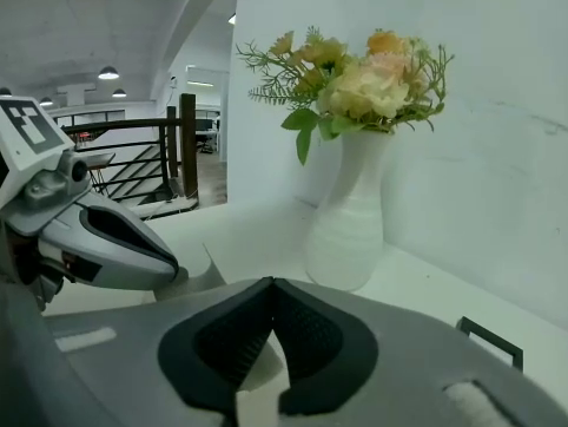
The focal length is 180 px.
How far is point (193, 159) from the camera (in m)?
1.734
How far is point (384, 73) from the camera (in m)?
0.111
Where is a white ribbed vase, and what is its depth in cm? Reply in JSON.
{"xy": [345, 238], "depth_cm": 17.6}
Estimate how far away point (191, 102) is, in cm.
154.6
